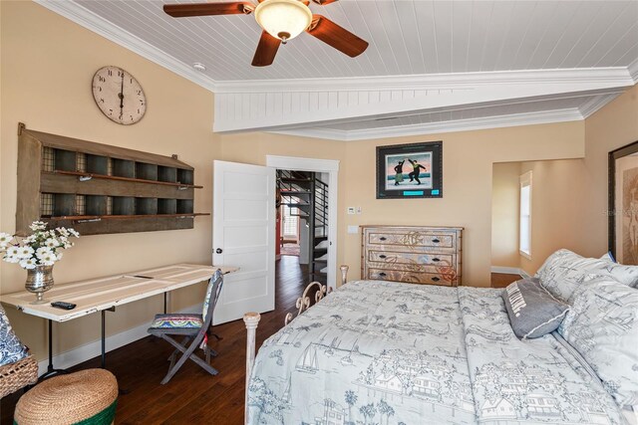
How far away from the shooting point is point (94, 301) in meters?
2.11

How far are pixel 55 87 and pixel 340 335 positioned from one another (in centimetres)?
281

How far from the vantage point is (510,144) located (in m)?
4.03

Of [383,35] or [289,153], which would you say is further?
[289,153]

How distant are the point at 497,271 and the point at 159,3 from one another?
6.96 meters

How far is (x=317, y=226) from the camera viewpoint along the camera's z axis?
7.10 m

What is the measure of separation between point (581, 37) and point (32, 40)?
3.99 meters

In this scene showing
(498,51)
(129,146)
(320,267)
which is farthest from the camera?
(320,267)

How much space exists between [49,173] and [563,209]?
553 cm

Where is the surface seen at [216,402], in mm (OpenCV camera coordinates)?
(-718, 1338, 2227)

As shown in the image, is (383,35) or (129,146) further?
(129,146)

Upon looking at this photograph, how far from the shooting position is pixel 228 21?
2.41 metres

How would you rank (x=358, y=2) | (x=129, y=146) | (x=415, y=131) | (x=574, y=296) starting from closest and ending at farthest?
(x=574, y=296) → (x=358, y=2) → (x=129, y=146) → (x=415, y=131)

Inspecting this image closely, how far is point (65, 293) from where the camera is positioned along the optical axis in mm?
2277

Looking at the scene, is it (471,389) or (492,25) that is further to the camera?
(492,25)

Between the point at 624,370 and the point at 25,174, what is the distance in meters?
3.53

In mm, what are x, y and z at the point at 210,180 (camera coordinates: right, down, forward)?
(-1349, -398, 3953)

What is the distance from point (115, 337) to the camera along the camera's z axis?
117 inches

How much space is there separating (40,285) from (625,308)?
322 centimetres

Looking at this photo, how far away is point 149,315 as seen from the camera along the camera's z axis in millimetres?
3301

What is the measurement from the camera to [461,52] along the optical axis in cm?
257

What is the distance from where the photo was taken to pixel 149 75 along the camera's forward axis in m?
3.14

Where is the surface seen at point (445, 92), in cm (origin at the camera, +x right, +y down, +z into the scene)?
(119, -114, 299)
